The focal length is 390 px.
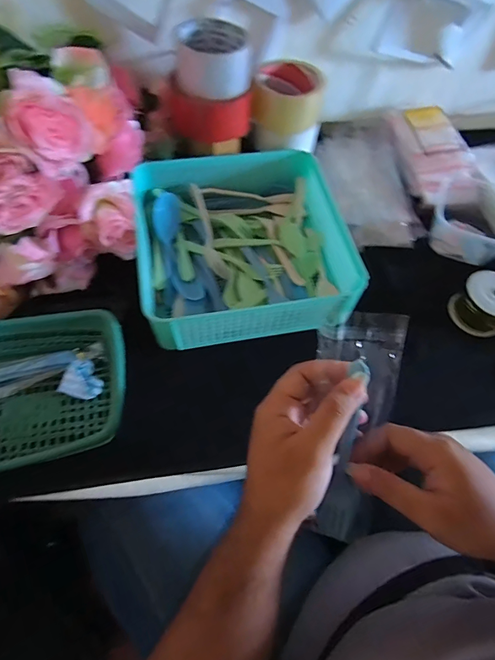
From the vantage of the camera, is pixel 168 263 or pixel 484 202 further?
pixel 484 202

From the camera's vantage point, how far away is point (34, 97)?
1.114 ft

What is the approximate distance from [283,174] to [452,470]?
432 millimetres

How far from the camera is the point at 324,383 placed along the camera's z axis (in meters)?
0.299

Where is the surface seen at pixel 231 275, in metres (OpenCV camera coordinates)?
(-0.020, -0.071, 0.498)

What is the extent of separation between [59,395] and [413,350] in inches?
17.52

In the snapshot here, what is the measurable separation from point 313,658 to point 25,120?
1.736 feet

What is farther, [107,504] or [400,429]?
[107,504]

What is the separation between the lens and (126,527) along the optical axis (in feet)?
1.414

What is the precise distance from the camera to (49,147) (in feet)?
1.160

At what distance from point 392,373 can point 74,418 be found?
0.325 meters

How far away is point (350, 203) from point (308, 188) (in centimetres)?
7.0

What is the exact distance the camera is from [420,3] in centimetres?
51.0

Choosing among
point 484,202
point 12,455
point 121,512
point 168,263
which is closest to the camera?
point 12,455

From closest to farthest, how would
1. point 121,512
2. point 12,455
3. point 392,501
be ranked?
point 392,501, point 12,455, point 121,512

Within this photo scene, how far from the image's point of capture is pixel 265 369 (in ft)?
1.555

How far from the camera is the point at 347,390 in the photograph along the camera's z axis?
0.276 meters

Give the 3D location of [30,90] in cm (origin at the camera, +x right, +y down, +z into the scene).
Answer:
(-19.1, -21.1, 33.9)

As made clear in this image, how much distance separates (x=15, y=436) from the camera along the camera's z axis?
0.402m

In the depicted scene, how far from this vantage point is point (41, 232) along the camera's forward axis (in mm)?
432

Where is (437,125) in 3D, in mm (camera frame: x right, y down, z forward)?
(295, -318, 601)

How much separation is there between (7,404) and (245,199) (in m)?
0.399
